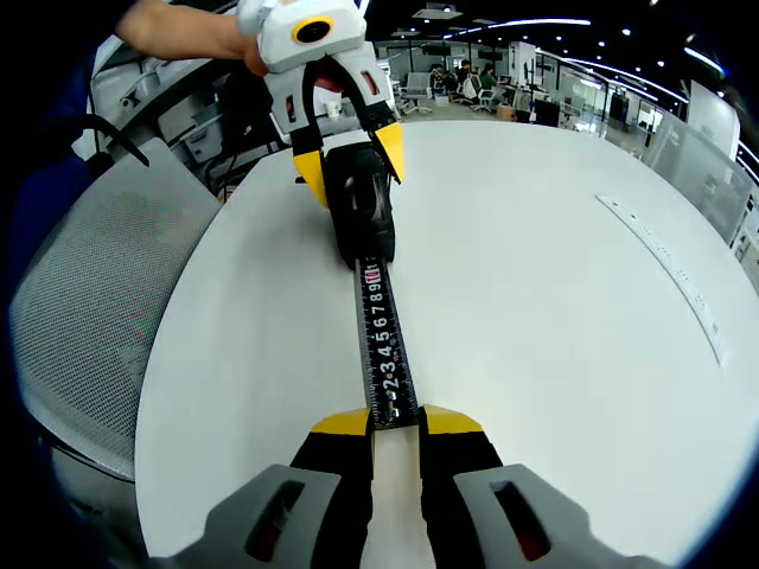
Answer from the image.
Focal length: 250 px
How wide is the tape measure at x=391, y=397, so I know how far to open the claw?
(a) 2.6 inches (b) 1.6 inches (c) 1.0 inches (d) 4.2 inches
c
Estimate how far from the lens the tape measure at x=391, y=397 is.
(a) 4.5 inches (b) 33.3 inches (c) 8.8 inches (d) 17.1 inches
a
